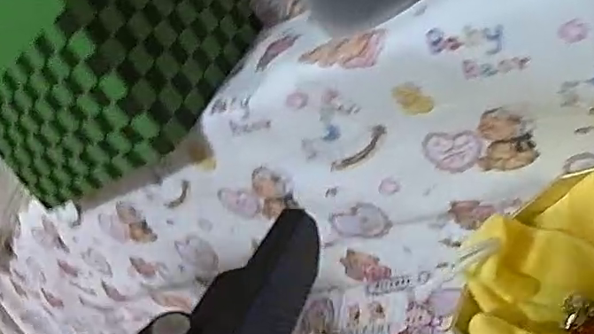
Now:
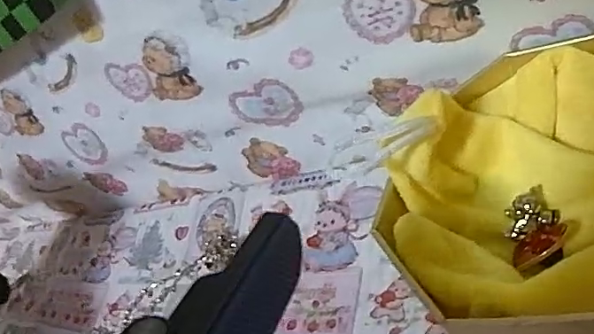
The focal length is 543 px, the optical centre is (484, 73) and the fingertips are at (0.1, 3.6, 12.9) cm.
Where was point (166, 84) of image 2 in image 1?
[273, 206]
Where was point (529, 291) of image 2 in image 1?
out of view
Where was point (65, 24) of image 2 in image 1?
[180, 156]
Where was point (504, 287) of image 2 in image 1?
out of view
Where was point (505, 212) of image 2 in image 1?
[560, 308]
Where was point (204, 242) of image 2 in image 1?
out of view
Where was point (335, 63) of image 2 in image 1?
[419, 189]
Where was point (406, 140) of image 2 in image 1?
[477, 256]
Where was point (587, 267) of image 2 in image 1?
out of view
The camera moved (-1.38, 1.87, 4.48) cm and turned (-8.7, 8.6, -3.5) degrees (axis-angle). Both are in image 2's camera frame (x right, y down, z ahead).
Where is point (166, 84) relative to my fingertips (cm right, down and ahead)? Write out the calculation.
Same point in image 1: (273, 206)
Lens distortion: too large to triangulate
Depth by eye ≈ 22.5 cm
Right of the camera ≈ -15.0 cm
Down from the camera ≈ 0.5 cm
From the fingertips = (right, down, depth) - fingertips = (-15.0, 0.5, 22.5) - (0.1, 3.6, 12.9) = (-15.1, -3.1, 9.6) cm
Between the fingers? no
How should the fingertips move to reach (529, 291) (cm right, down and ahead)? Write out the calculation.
Same point in image 1: out of view, so can't triangulate
Depth by eye ≈ 13.9 cm
Right of the camera ≈ 1.2 cm
Down from the camera ≈ 5.9 cm
From the fingertips = (right, down, depth) - fingertips = (1.2, 5.9, 13.9) - (0.1, 3.6, 12.9) = (1.1, 2.3, 1.0) cm
Between the fingers? no
